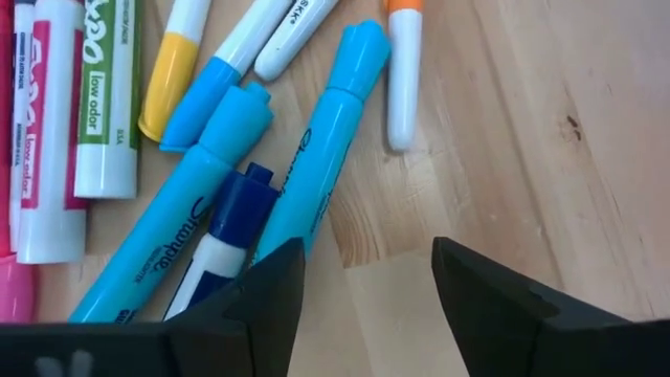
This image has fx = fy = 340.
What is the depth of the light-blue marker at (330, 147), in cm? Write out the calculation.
True size ≈ 1.6 cm
Endpoints: (303, 136), (345, 153)
Size in pixels = sqrt((345 - 303)^2 + (153 - 136)^2) = 45 px
Depth = focal length * true size / size in pixels = 340 * 1.6 / 45 = 12.1 cm
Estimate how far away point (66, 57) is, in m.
0.115
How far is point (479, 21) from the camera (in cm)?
13.3
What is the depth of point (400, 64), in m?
0.123
